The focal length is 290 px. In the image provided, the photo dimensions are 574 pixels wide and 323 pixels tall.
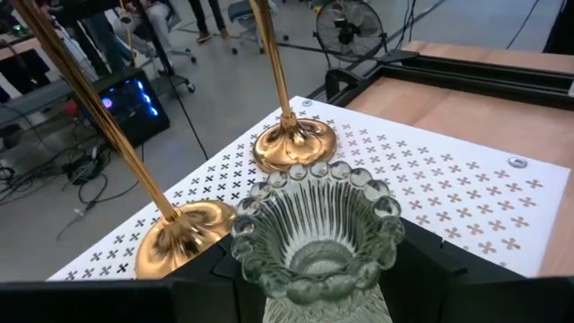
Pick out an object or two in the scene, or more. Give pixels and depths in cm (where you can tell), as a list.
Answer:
- gold stems (107, 125): 11.8 cm
- greenish ribbed glass holder (314, 238)

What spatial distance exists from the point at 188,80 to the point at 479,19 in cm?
280.0

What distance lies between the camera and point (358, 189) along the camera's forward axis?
0.081 metres

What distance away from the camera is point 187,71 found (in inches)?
124.63

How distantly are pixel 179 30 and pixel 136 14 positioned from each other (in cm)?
197.2

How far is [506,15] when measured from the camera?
8.686 feet

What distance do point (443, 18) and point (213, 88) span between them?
93.80 inches

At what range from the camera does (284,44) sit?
311.4 centimetres

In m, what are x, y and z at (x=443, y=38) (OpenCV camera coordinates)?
(1.374, -1.124, 2.563)

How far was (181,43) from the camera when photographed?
393.1 centimetres

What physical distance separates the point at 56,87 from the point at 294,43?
2.195 meters

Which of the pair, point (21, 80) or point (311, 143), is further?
point (21, 80)

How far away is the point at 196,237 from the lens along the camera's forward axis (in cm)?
16.4

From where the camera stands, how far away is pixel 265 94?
241.9 cm

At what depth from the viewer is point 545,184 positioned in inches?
6.43

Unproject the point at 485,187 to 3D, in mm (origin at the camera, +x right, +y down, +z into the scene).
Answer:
(115, 14, 169)

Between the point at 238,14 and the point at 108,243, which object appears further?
the point at 238,14

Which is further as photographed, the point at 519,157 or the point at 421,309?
the point at 519,157
